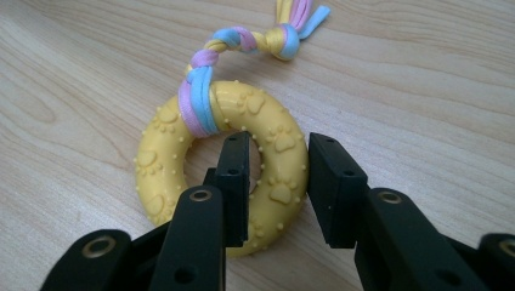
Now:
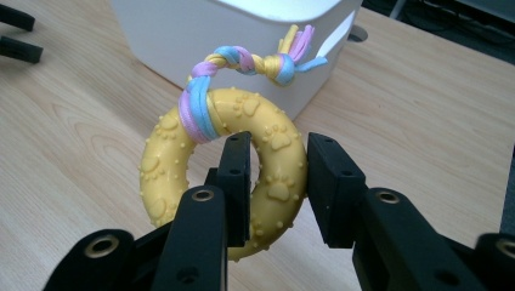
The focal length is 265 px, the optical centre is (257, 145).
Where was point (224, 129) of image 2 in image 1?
moved
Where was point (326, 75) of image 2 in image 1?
out of view
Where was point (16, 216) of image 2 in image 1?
out of view
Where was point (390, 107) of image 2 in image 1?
out of view
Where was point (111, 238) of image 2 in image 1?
on the gripper
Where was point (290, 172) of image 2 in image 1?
moved
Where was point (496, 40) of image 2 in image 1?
out of view
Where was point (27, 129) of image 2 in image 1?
out of view
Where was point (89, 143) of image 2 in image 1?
out of view
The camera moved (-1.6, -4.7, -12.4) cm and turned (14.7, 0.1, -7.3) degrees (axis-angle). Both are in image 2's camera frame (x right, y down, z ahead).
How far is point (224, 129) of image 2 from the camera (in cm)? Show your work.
In image 1: it moved, so can't triangulate
Estimated depth: about 10.1 cm
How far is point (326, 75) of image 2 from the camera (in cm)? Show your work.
In image 1: out of view, so can't triangulate
Estimated depth: about 31.5 cm
